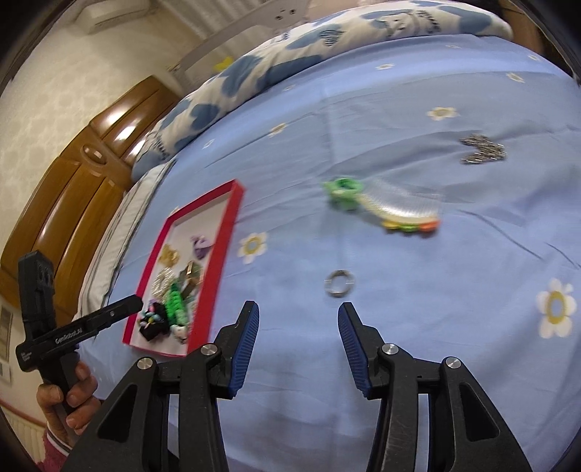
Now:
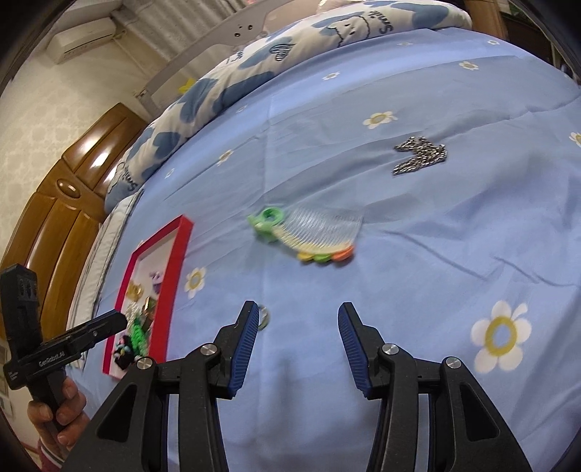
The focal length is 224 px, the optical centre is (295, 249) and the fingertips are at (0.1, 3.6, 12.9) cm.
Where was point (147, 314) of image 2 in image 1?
[189, 279]
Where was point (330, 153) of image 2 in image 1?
[400, 136]
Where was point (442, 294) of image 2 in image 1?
[512, 269]
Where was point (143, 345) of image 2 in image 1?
[182, 313]
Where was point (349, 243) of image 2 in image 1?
[434, 217]
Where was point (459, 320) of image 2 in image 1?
[526, 291]
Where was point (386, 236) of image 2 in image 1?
[464, 215]
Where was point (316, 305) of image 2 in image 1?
[404, 273]
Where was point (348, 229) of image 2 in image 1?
[431, 205]
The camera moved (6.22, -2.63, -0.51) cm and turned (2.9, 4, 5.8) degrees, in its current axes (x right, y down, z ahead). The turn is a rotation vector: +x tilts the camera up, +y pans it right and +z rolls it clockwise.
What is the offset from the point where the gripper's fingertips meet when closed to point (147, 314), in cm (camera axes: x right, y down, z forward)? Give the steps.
Same point in image 1: (189, 279)
Lens distortion: too large to triangulate
Depth by eye ≈ 26.6 cm
Right of the camera ≈ -21.8 cm
Down from the camera ≈ 9.6 cm
From the fingertips = (right, down, depth) - fingertips = (-21.8, 9.6, 26.6) - (0.1, 3.6, 12.9) = (-21.9, 6.0, 13.7) cm
Between the fingers? no
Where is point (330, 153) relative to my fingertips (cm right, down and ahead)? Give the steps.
Same point in image 1: (400, 136)
Lens distortion: too large to triangulate
Depth by eye ≈ 27.4 cm
Right of the camera ≈ 4.6 cm
Down from the camera ≈ -12.8 cm
From the fingertips = (right, down, depth) - fingertips = (4.6, -12.8, 27.4) - (0.1, 3.6, 12.9) = (4.5, -16.4, 14.5) cm
Between the fingers? no
